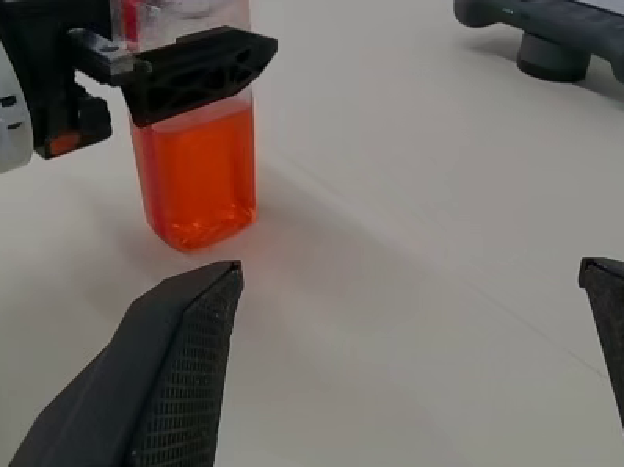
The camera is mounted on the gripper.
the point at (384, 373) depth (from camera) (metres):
0.263
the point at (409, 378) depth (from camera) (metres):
0.261
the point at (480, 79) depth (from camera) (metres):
0.528
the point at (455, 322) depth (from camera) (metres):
0.289
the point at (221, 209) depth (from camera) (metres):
0.327
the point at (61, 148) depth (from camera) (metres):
0.254
